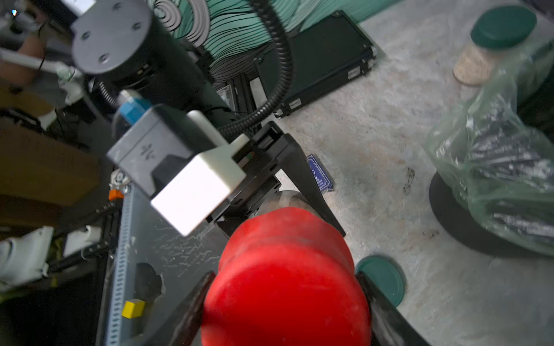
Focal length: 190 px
For the fingers to line up with the green lid at <378, 267>, the hand should shift 17.4 cm right.
Moving straight along its axis, the tool tip reaches the level of the green lid at <378, 267> after 18.5 cm.
